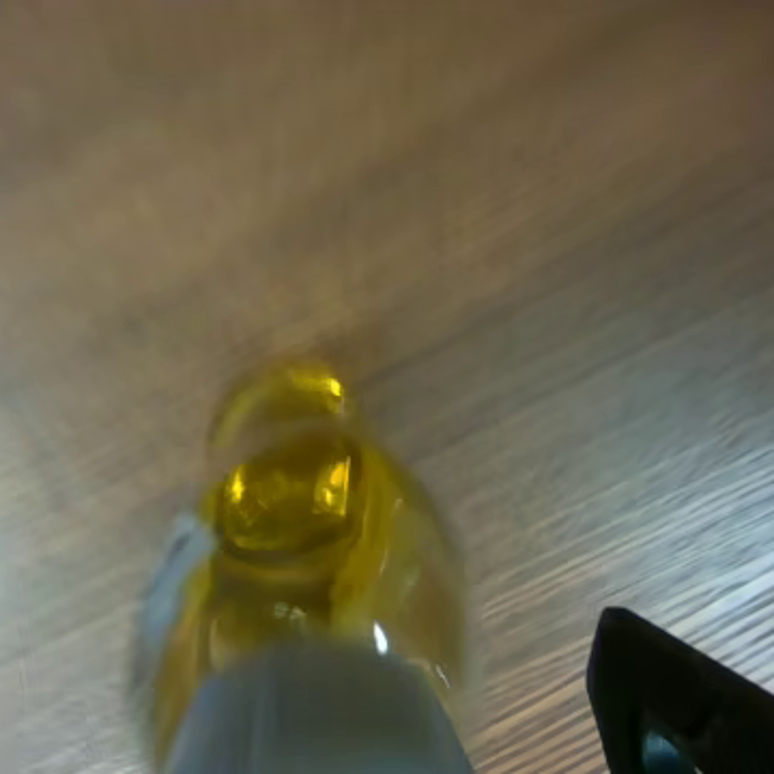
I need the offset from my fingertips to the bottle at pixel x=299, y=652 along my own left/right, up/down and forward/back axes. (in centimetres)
0.4 to the right, 9.5 down and 9.2 forward
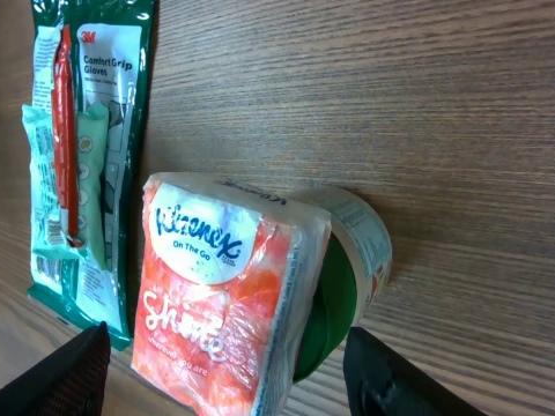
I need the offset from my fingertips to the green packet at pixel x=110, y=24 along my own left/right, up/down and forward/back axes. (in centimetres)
8.3 to the left, 7.9 up and 21.8 forward
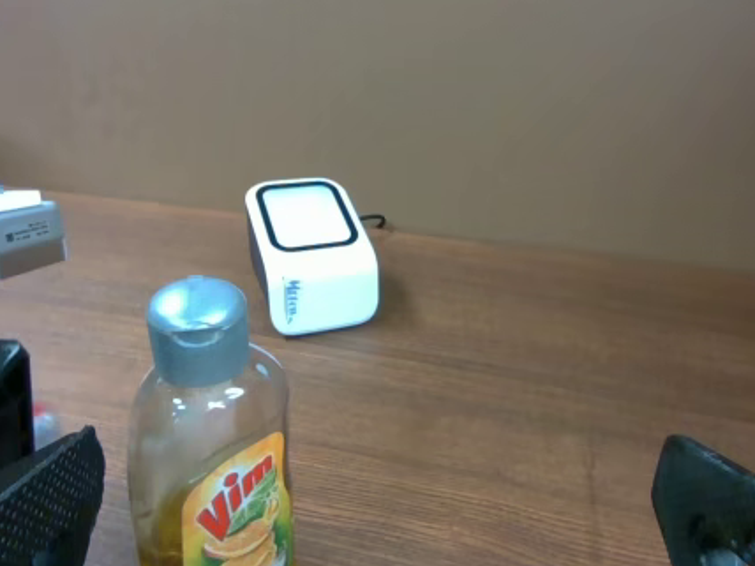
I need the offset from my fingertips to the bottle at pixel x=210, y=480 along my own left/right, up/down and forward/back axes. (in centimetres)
5.6 to the left, 7.7 down and 6.9 forward
